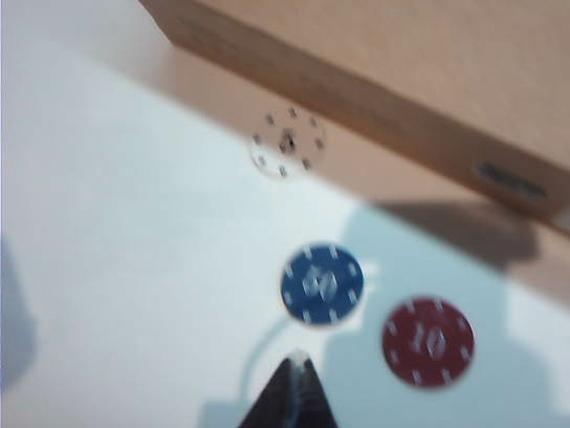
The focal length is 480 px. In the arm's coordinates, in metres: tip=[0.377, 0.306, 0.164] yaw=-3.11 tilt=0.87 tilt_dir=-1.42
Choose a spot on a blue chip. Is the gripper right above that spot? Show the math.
Blue chip: at (322, 280)
Where the gripper would land: (362, 344)
Error right in the picture ≈ -0.018 m
Error up in the picture ≈ 0.028 m
Picture right, in the arm's axes = (cos(yaw), sin(yaw)) = (cos(-3.11), sin(-3.11)) = (-1.000, -0.032)
Picture up, in the arm's axes = (-sin(yaw), cos(yaw)) = (0.032, -1.000)
Move = error right × picture right + error up × picture up = -0.018 × (-1.000, -0.032) + 0.028 × (0.032, -1.000) = (0.019, -0.027) m
Goal = tip + move = (0.377, 0.306) + (0.019, -0.027) = (0.396, 0.279) m
Distance to move = √(0.019² + (-0.027)²) = 0.033 m
Lined up (within 0.02 m)? 0.033 ≥ 0.02, so no
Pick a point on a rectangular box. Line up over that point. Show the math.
Rectangular box: at (520, 87)
Where the gripper would land: (362, 344)
Error right in the picture ≈ 0.062 m
Error up in the picture ≈ 0.087 m
Picture right, in the arm's axes = (cos(yaw), sin(yaw)) = (cos(-3.11), sin(-3.11)) = (-1.000, -0.032)
Picture up, in the arm's axes = (-sin(yaw), cos(yaw)) = (0.032, -1.000)
Move = error right × picture right + error up × picture up = 0.062 × (-1.000, -0.032) + 0.087 × (0.032, -1.000) = (-0.059, -0.089) m
Goal = tip + move = (0.377, 0.306) + (-0.059, -0.089) = (0.318, 0.217) m
Distance to move = √((-0.059)² + (-0.089)²) = 0.107 m
Lined up before the move (within 0.02 m)? 0.107 ≥ 0.02, so no
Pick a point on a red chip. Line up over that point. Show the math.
Red chip: at (426, 336)
Where the gripper would land: (362, 344)
Error right in the picture ≈ 0.029 m
Error up in the picture ≈ 0.004 m
Picture right, in the arm's axes = (cos(yaw), sin(yaw)) = (cos(-3.11), sin(-3.11)) = (-1.000, -0.032)
Picture up, in the arm's axes = (-sin(yaw), cos(yaw)) = (0.032, -1.000)
Move = error right × picture right + error up × picture up = 0.029 × (-1.000, -0.032) + 0.004 × (0.032, -1.000) = (-0.029, -0.005) m
Goal = tip + move = (0.377, 0.306) + (-0.029, -0.005) = (0.348, 0.301) m
Distance to move = √((-0.029)² + (-0.005)²) = 0.029 m
Lined up before the move (within 0.02 m)? 0.029 ≥ 0.02, so no
